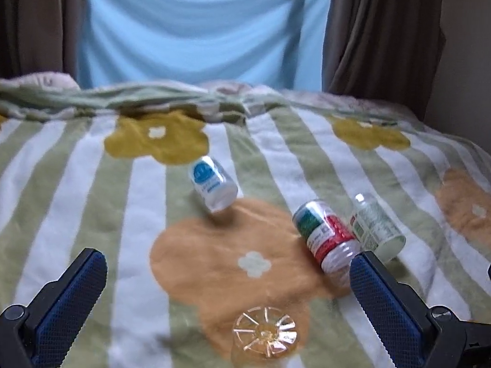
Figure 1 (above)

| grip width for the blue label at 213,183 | 5.4 centimetres |
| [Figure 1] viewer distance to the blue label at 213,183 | 45.9 centimetres |
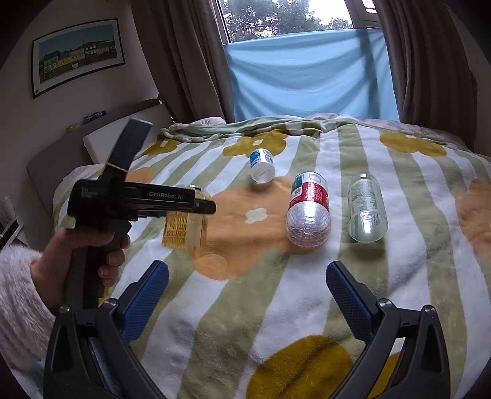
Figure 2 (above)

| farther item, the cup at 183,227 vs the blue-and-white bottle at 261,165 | the blue-and-white bottle |
